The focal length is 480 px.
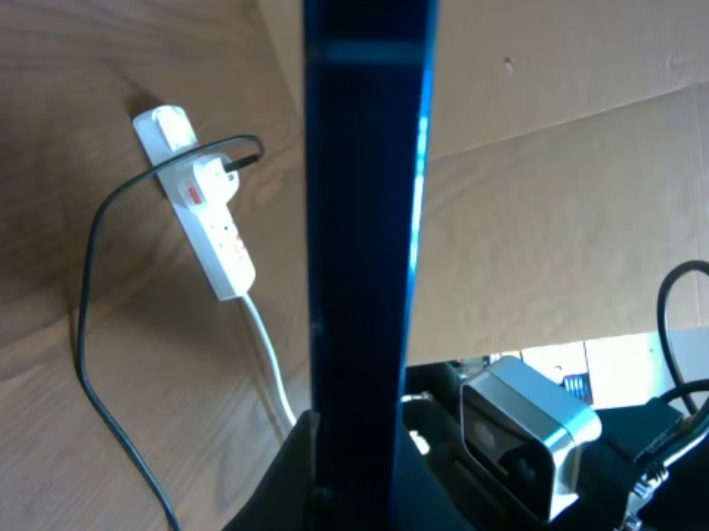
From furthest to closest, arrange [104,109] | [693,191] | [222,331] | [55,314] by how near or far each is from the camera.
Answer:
[693,191] → [222,331] → [104,109] → [55,314]

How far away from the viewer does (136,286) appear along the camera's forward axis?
0.417 metres

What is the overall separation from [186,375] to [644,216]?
0.729 meters

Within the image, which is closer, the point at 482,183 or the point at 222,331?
the point at 222,331

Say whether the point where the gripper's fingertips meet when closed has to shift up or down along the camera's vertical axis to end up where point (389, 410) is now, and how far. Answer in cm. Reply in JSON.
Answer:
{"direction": "up", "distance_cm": 1.6}

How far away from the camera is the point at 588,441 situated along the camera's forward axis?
148 millimetres

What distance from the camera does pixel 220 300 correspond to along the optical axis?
1.719ft

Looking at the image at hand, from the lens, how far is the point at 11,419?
11.57 inches

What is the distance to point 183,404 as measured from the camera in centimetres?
43.7

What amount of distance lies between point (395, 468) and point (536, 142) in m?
0.798

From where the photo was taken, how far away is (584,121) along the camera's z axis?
29.16 inches

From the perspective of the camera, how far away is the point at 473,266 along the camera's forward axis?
89.4 centimetres

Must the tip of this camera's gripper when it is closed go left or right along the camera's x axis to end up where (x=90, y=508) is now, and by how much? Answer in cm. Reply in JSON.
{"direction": "left", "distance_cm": 18.3}

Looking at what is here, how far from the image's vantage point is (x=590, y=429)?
147 mm

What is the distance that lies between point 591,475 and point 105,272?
1.214 feet

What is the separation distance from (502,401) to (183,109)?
45.2cm

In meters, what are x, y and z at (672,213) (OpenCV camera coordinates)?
(0.506, -0.083, 0.758)

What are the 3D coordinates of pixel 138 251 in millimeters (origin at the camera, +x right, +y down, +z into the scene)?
(-194, -13, 428)

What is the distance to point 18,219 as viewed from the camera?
12.88 inches

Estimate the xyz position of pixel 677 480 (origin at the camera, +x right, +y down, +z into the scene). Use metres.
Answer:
(0.135, 0.090, 0.199)

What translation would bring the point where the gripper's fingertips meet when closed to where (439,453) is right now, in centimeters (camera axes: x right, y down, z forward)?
(4.0, 5.2, 12.2)

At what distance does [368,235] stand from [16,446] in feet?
1.124

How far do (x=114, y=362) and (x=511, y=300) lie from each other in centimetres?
71.6

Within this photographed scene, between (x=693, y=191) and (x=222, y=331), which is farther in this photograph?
(x=693, y=191)

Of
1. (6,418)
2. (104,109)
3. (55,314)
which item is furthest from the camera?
(104,109)

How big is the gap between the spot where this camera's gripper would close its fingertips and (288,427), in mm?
541

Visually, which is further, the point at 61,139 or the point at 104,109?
the point at 104,109
